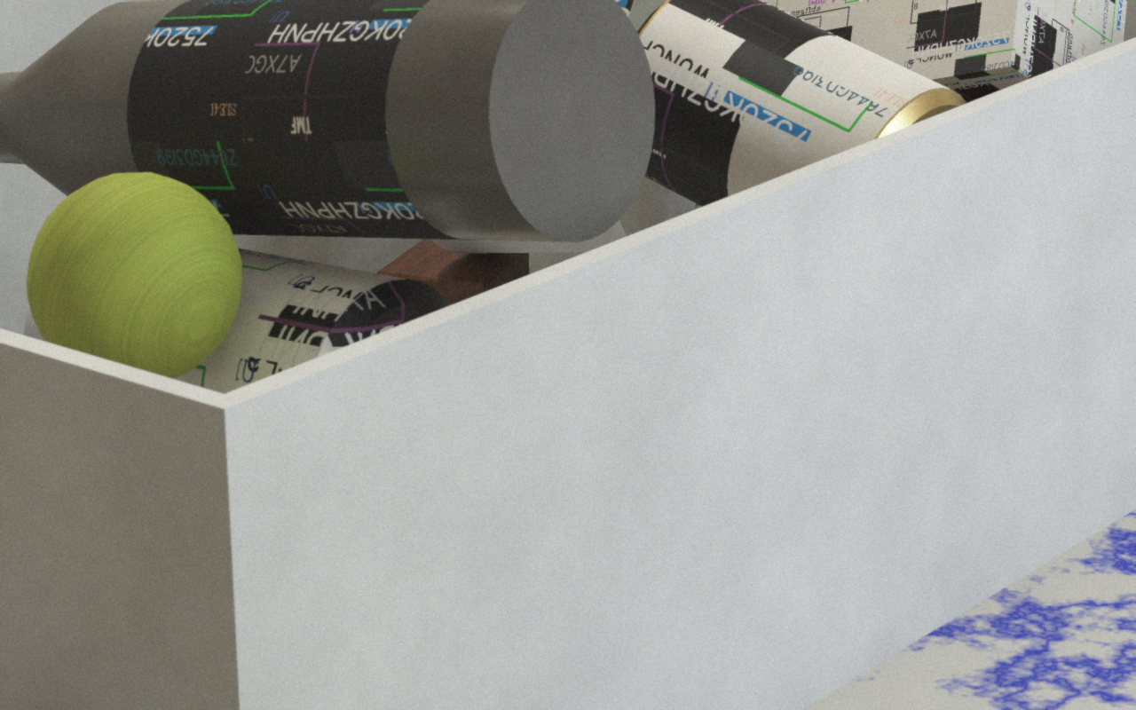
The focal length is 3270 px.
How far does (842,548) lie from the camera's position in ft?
3.290

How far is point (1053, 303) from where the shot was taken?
107.5 centimetres

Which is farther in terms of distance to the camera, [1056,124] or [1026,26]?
[1026,26]

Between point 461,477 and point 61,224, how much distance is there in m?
0.180

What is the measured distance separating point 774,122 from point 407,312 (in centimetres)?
17.2

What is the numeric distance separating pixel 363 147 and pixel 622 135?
7.7cm

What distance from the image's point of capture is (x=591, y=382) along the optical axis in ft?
2.899

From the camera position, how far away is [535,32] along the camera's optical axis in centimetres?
94.0

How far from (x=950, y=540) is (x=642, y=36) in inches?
8.32

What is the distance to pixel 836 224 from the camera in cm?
96.3

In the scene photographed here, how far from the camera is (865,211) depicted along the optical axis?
0.974m

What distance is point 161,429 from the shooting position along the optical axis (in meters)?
0.788

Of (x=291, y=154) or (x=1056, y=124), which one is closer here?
(x=291, y=154)

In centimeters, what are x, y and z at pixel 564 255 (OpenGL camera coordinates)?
(-0.2, 4.3, -142.5)

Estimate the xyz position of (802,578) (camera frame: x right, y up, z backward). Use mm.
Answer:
(71, -67, -988)

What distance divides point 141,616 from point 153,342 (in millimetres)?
162

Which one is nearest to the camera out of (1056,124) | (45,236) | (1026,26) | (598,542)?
(598,542)

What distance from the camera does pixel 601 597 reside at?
90.8 centimetres

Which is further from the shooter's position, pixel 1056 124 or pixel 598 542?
pixel 1056 124

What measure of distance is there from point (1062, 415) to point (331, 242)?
1.308 feet

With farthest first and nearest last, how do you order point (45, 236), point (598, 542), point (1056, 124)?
point (1056, 124)
point (45, 236)
point (598, 542)

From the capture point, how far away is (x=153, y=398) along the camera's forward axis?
787 mm

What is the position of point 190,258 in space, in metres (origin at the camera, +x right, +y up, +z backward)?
(-0.110, 0.028, -0.957)
